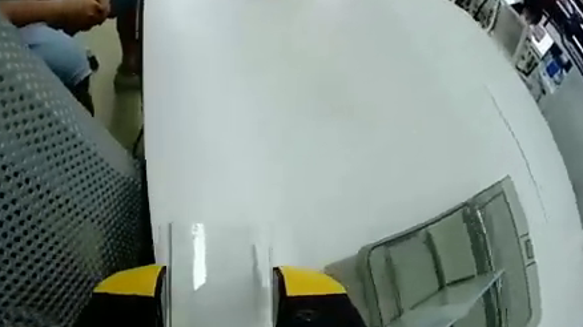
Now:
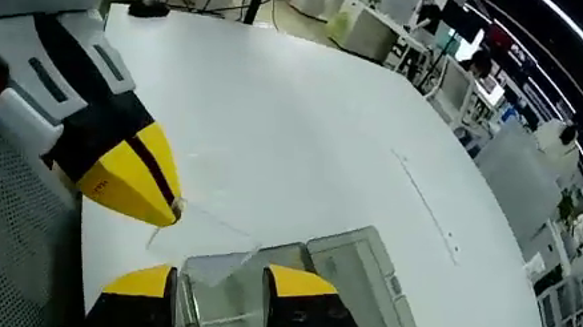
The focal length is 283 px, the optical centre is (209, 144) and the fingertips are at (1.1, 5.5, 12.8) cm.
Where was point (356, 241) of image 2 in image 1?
[490, 199]
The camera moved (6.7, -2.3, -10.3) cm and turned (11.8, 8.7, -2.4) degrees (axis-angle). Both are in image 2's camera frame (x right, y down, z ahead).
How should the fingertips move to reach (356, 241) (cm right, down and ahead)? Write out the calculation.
Same point in image 1: (490, 199)
Lens distortion: too large to triangulate
Depth ≈ 27.5 cm
Right of the camera ≈ 16.5 cm
Down from the camera ≈ 11.0 cm
From the fingertips = (right, down, depth) - fingertips = (16.5, 11.0, 27.5) - (1.1, 5.5, 12.8) = (15.4, 5.5, 14.7) cm
Would closing now pinch that exact spot? no
